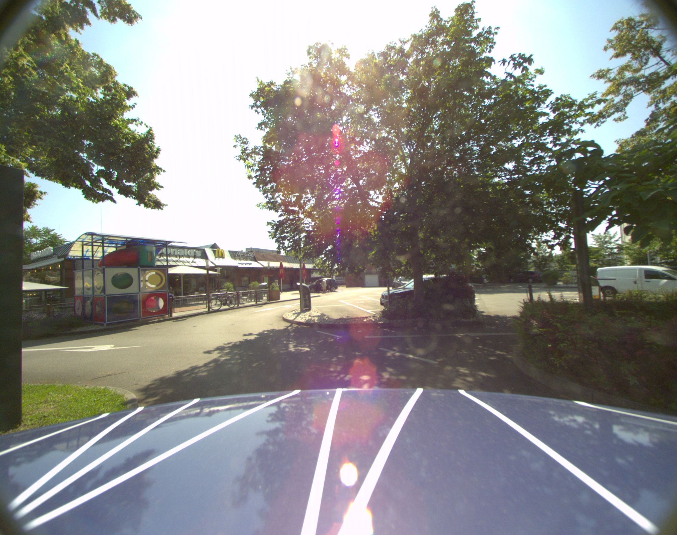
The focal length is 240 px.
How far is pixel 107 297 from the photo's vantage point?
398 inches

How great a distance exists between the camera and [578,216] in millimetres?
3833

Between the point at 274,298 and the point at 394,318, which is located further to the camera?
the point at 274,298

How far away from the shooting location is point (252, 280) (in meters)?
30.0

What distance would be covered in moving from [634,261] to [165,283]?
4725 cm

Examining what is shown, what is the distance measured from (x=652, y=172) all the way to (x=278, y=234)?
10012mm

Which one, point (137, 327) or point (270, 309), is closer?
point (137, 327)

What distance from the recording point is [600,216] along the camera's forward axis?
3243 millimetres

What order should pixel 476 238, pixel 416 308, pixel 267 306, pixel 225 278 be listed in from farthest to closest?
pixel 225 278, pixel 267 306, pixel 416 308, pixel 476 238

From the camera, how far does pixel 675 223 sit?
8.04ft

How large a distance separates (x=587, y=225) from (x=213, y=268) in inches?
1017

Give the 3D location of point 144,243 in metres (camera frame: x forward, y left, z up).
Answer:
(12.84, 10.55, 1.42)

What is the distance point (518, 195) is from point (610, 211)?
8.50ft

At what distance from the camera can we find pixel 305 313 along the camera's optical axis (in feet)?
39.8

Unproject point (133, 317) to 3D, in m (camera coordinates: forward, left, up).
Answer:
(10.85, 9.41, -2.15)

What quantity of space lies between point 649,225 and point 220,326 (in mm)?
11585

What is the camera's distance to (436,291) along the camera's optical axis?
31.8 ft

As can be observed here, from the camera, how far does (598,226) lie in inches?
131

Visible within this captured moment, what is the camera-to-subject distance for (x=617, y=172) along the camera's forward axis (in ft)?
11.3

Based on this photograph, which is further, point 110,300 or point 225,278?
point 225,278

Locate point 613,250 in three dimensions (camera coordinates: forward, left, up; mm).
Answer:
(28457, -32730, 2356)

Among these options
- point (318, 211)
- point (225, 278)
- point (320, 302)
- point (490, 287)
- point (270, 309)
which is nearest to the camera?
point (318, 211)

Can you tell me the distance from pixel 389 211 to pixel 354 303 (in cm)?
829
